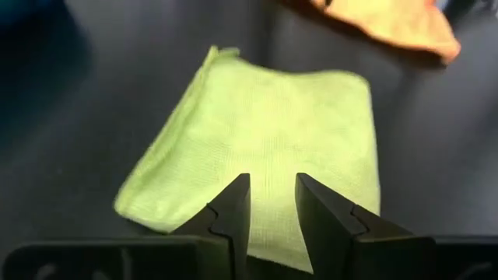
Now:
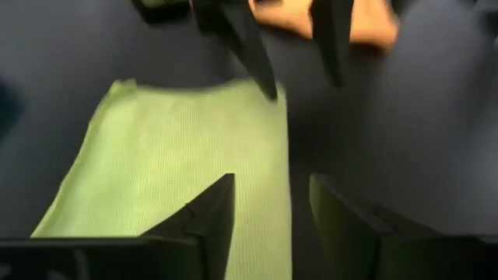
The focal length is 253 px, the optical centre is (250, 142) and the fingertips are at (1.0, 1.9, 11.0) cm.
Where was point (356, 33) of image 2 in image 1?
[419, 42]
